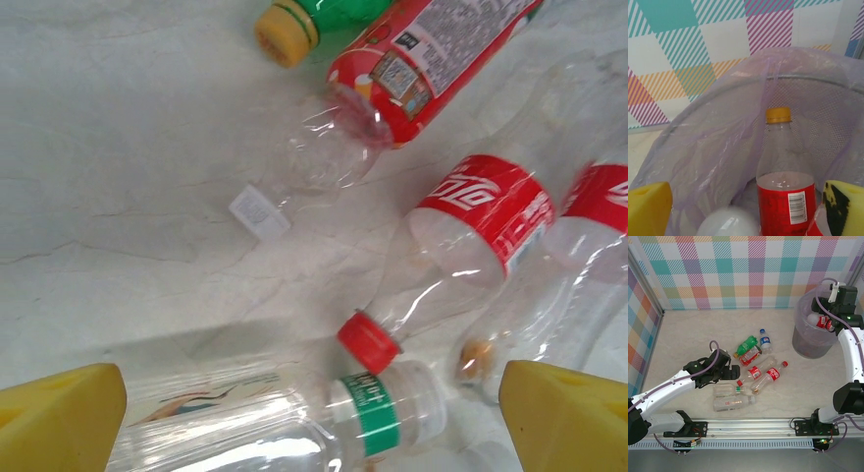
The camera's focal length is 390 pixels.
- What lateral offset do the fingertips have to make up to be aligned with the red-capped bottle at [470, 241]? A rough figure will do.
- Right: 8cm.
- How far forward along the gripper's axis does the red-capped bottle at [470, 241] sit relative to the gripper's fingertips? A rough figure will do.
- 10cm.
